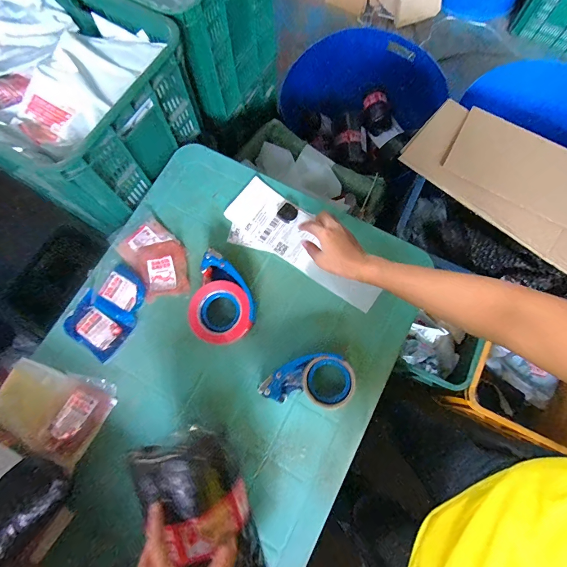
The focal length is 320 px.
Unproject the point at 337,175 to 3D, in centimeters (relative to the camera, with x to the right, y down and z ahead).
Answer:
(14.9, -29.9, 89.6)

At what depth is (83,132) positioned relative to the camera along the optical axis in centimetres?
56.1

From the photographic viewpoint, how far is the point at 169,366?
59.7 cm

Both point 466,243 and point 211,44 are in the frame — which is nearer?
point 211,44

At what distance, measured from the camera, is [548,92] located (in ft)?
3.542

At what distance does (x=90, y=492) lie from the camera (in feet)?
1.797

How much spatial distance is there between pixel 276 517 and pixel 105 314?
0.463 meters

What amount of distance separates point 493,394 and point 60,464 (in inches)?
45.57

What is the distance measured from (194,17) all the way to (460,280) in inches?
25.58

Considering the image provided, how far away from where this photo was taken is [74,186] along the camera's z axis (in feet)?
1.807

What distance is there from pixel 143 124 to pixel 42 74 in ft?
0.594

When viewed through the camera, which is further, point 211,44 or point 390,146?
point 390,146

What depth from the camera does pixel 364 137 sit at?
48.85 inches

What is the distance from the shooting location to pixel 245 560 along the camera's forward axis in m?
0.422

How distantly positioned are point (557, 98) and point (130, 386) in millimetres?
1521

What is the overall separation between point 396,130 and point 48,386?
1350mm

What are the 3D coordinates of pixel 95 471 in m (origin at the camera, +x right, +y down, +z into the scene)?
(-0.327, 0.327, 0.561)

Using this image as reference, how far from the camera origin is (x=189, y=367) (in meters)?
0.596

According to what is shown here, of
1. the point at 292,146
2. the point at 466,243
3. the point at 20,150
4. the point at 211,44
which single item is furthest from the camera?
the point at 292,146

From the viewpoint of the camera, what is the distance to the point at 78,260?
122.5cm

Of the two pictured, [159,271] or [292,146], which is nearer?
[159,271]

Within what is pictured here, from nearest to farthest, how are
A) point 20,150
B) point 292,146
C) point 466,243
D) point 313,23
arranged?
1. point 20,150
2. point 466,243
3. point 292,146
4. point 313,23

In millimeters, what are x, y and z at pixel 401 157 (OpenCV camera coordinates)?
(280, -298, 765)
